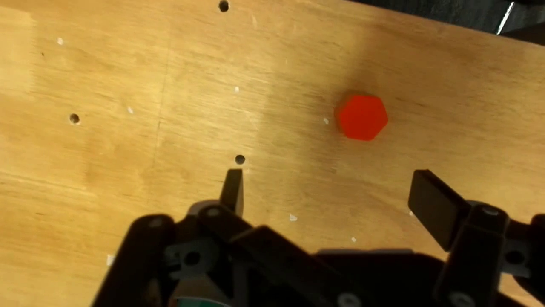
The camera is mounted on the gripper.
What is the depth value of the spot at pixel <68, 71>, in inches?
Approximately 11.2 inches.

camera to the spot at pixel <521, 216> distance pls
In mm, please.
Approximately 288 millimetres.

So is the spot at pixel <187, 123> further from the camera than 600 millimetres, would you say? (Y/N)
N.

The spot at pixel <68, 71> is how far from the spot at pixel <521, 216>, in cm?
Approximately 43.5 centimetres.

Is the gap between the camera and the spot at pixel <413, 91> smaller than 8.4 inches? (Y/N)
N.

